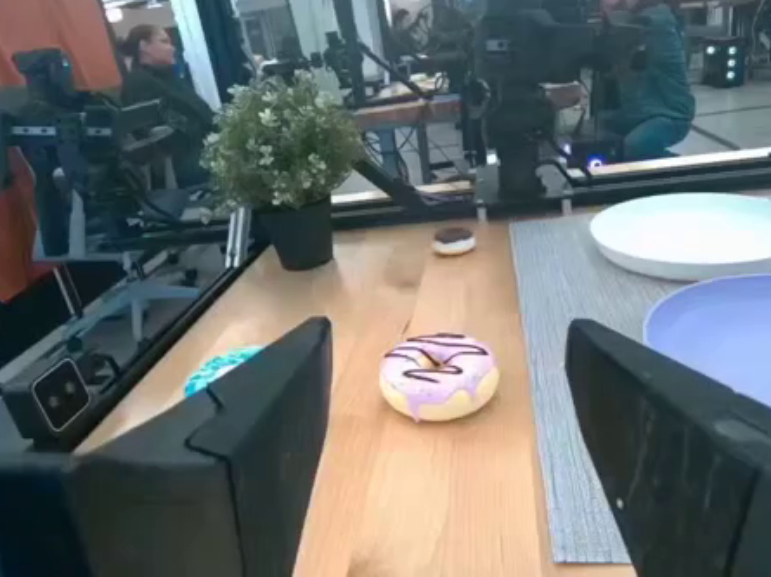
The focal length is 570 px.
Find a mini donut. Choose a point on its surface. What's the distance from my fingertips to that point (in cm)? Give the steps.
Where the fingertips would meet: pixel (446, 362), depth ≈ 10.9 cm
Mini donut: pixel (437, 376), depth ≈ 37.2 cm
Ahead = object depth − fingertip depth = 37.2 − 10.9 = 26.3 cm
Right of the fingertips ≈ 2.0 cm
Down from the fingertips ≈ 5.5 cm
Distance = √(ahead² + right² + down²) = √(26.3² + 2.0² + 5.5²) = 26.9 cm
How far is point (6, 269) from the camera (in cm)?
242.5
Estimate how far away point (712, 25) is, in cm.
433.5
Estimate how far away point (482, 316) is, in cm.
49.9
